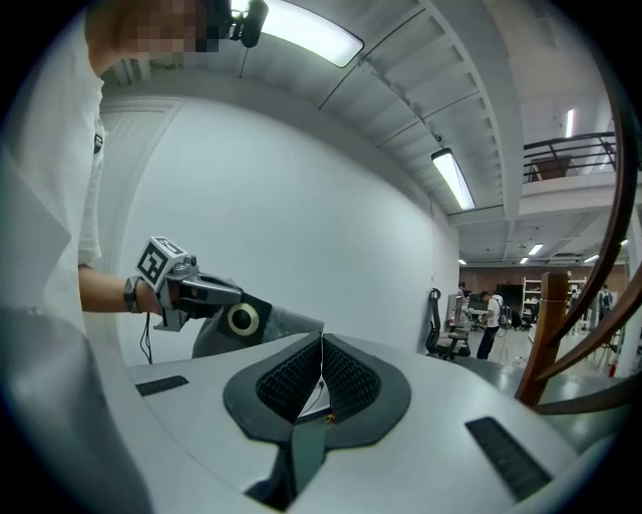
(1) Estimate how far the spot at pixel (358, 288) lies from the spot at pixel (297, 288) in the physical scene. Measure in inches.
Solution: My estimate is 19 inches.
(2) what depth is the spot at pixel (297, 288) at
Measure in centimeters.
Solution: Looks like 87 centimeters.
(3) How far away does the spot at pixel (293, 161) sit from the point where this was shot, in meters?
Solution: It's 0.87 meters away.
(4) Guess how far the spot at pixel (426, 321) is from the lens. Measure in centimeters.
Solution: Depth: 177 centimeters.
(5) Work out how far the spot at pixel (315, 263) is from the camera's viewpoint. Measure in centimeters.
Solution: Maybe 93 centimeters.
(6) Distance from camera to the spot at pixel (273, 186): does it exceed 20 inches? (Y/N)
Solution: Y
